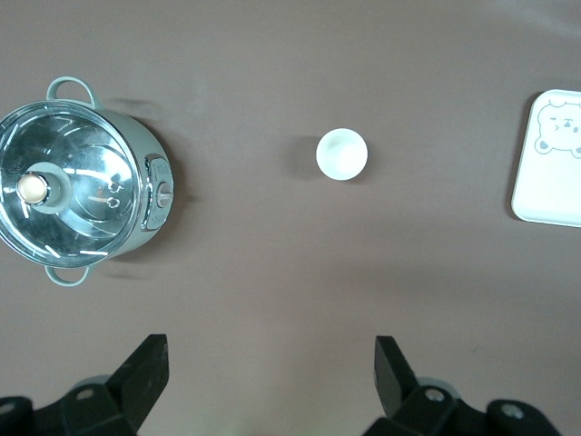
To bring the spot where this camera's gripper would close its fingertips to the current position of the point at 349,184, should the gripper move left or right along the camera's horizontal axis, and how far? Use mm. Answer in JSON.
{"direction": "right", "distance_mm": 108}

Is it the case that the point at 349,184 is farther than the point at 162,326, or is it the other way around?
the point at 162,326

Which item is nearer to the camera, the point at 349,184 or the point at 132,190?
the point at 132,190

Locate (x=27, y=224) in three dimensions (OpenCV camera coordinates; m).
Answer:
(-0.405, 0.004, 0.531)

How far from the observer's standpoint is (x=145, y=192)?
510 millimetres

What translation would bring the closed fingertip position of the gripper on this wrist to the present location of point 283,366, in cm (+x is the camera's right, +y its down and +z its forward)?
(-0.8, 21.5, 50.9)

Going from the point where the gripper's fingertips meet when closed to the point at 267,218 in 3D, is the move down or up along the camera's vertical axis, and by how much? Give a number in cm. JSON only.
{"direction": "up", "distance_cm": 6.9}

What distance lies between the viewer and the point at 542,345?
647mm

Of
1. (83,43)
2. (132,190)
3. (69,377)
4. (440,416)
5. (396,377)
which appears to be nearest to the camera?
(440,416)

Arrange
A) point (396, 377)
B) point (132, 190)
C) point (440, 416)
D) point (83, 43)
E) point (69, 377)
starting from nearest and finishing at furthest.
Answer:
point (440, 416)
point (396, 377)
point (132, 190)
point (83, 43)
point (69, 377)

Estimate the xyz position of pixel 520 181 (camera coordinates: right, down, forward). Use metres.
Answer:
(0.392, -0.070, 0.602)

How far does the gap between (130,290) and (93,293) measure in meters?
0.074

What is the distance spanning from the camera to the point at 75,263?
519mm

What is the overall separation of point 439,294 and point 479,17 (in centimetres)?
47.5

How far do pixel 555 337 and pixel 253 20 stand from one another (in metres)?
0.781

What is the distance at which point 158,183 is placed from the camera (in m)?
0.533

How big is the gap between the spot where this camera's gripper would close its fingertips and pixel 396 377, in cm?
6.6

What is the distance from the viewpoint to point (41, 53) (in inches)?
23.80

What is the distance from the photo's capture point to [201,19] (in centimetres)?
58.8

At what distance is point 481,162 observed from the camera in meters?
0.605

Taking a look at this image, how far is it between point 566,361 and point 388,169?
490mm

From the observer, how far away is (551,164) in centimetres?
59.7

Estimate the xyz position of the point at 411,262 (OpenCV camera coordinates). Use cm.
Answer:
(21.4, 7.4, 63.5)

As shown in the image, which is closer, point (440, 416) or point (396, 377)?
point (440, 416)

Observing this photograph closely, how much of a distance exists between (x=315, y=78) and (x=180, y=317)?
0.500m

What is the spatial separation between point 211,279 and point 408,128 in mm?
443

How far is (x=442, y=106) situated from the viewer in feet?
1.951
